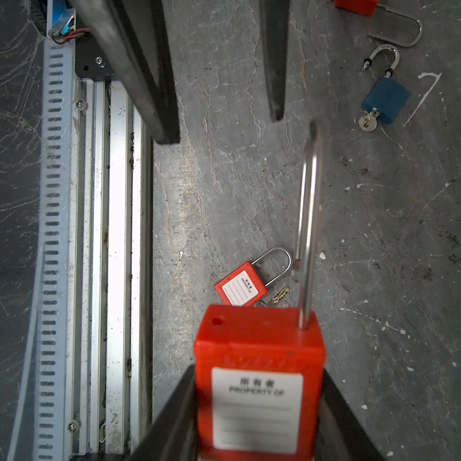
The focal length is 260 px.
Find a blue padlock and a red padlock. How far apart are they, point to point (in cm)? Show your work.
Blue padlock: pixel (388, 97), depth ~ 28.0 cm
Red padlock: pixel (242, 289), depth ~ 27.3 cm
Difference across the image ~ 24.9 cm
Depth difference = 28.0 - 27.3 = 0.7 cm
Straight-line distance = sqrt(difference across the image**2 + depth difference**2) = sqrt(24.9**2 + 0.7**2) = 24.9 cm
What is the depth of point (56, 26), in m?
0.324
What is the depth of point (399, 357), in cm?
27.8
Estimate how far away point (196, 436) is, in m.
0.063
